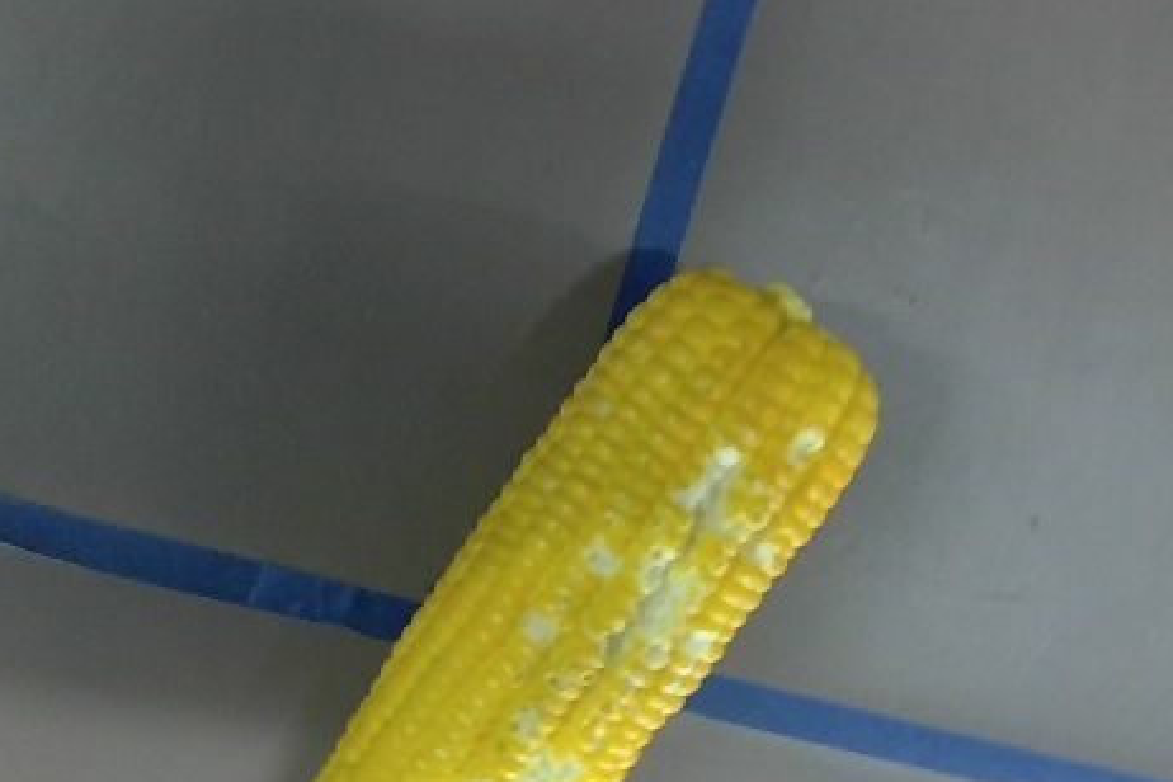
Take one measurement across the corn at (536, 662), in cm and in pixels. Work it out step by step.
Physical span ≈ 4.8 cm
Edges: (436, 587), (645, 744)
Span in the image = sqrt((645 - 436)^2 + (744 - 587)^2) = 261 px
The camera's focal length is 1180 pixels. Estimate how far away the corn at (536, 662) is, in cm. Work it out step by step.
Distance = focal length * physical span / span in the image = 1180 * 4.8 / 261 = 21.7 cm
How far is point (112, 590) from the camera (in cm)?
23.8
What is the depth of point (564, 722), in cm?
20.5
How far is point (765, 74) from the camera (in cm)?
24.1
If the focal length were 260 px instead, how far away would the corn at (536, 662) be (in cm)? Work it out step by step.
Distance = focal length * physical span / span in the image = 260 * 4.8 / 261 = 4.8 cm
